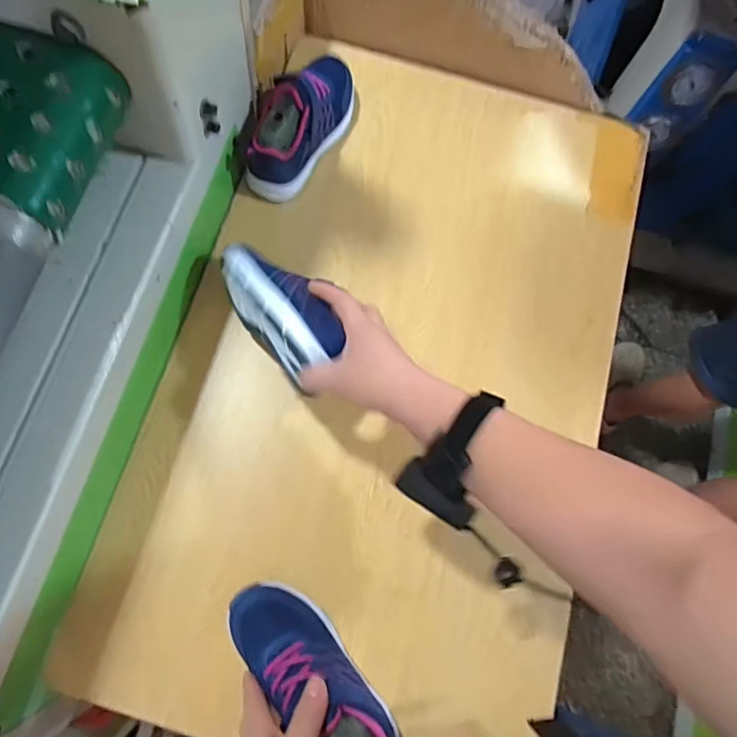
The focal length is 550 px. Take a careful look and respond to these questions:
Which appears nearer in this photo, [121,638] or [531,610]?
[121,638]

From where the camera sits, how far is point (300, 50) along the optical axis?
72.8cm

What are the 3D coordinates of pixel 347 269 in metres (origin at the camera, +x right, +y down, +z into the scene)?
(-0.026, -0.116, 0.647)

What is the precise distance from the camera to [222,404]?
58.4cm

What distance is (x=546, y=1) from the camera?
6.574 feet

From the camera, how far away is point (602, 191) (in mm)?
707

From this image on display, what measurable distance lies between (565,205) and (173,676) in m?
0.677

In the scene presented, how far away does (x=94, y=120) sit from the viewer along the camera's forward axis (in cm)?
40.3

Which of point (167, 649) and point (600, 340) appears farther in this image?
point (600, 340)

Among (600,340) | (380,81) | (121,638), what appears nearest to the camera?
(121,638)

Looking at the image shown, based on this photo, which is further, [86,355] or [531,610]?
[531,610]

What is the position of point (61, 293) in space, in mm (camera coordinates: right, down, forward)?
(-274, -67, 471)

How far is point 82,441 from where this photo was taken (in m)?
0.444

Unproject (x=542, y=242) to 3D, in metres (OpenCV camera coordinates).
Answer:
(0.205, -0.150, 0.675)

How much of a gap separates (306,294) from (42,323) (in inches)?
9.33

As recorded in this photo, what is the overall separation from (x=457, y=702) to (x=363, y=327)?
14.42 inches

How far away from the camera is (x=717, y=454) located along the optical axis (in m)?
1.371

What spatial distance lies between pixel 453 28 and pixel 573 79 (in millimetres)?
165

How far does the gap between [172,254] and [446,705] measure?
19.64 inches

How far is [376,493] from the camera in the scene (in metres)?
0.570

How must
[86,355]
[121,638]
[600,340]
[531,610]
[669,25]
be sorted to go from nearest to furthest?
[86,355], [121,638], [531,610], [600,340], [669,25]

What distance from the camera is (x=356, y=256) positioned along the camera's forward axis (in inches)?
25.75

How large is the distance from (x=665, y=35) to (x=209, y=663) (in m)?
1.198
